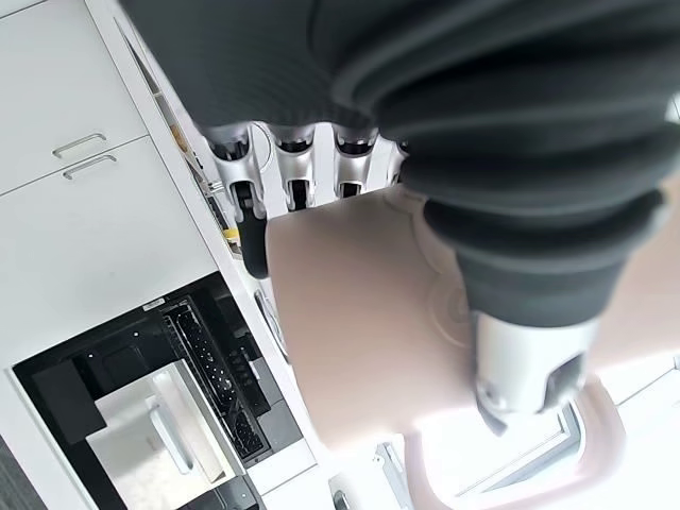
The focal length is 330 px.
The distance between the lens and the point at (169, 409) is 72.2 cm.
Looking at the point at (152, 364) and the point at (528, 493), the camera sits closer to the point at (528, 493).
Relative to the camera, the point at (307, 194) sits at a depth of 15.4 cm.
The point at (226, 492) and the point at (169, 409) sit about 24.0 cm from each other.
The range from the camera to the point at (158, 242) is 92.5 cm.
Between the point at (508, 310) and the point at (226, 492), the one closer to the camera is the point at (508, 310).
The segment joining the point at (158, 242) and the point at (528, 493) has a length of 101.8 cm.
